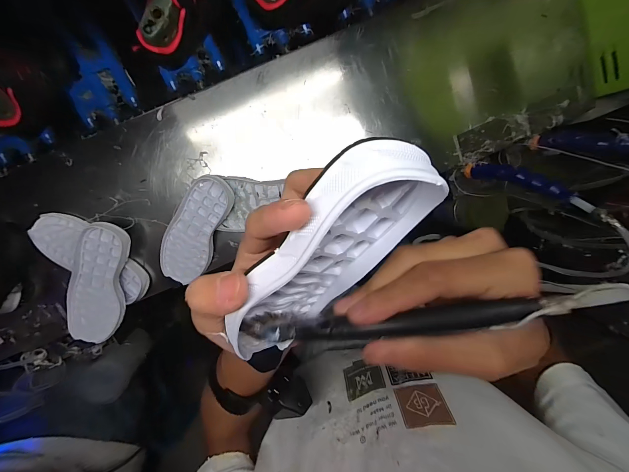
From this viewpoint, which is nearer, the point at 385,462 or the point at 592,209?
the point at 385,462

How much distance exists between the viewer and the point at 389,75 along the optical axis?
0.413m

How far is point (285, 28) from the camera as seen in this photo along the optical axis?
0.426 m

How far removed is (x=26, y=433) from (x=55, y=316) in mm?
358

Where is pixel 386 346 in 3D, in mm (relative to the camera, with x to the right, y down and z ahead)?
(37, 57, 146)

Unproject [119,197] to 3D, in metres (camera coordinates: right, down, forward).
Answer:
(-0.288, -0.057, 0.420)

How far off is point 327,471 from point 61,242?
466mm

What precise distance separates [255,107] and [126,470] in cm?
84.6

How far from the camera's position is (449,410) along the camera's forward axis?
26.1 centimetres

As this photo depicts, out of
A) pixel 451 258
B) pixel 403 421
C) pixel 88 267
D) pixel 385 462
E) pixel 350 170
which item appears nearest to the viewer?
pixel 350 170

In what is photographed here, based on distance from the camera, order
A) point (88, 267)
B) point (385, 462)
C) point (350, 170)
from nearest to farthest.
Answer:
point (350, 170)
point (385, 462)
point (88, 267)

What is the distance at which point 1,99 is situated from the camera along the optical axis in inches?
14.41

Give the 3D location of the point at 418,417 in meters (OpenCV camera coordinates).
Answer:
(0.095, 0.166, 0.259)

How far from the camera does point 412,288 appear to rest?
0.453 feet

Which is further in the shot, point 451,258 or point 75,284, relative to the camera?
point 75,284

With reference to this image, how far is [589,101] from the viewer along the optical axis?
452mm

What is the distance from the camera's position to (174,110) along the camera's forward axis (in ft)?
1.326

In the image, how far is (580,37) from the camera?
0.440 meters

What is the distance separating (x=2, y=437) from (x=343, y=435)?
730 mm

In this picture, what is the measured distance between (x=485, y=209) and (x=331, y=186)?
0.520 m

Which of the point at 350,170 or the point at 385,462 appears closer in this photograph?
the point at 350,170

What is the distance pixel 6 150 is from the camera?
0.425 metres

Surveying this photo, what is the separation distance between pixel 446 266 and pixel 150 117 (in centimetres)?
43.7
